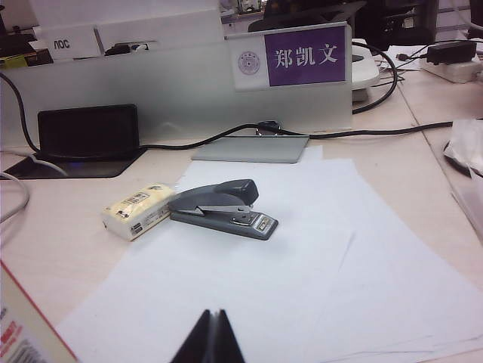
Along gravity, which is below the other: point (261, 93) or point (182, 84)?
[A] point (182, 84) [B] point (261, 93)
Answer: [B]
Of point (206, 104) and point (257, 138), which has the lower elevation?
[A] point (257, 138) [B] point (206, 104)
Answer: [A]
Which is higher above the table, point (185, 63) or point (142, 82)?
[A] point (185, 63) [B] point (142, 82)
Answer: [A]
